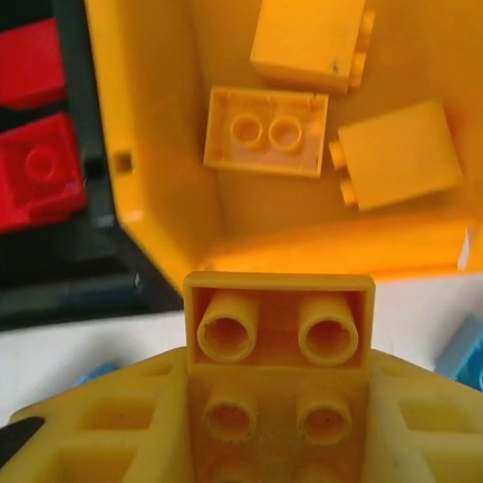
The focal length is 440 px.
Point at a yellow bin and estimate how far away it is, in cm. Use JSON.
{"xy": [174, 11], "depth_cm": 17.8}
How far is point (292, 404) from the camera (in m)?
0.074
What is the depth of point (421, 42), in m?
0.185
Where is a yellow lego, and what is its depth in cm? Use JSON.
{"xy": [312, 36], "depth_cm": 16.5}
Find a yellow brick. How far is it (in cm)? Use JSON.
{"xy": [397, 154], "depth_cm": 16.2}
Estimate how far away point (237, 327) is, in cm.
7.7
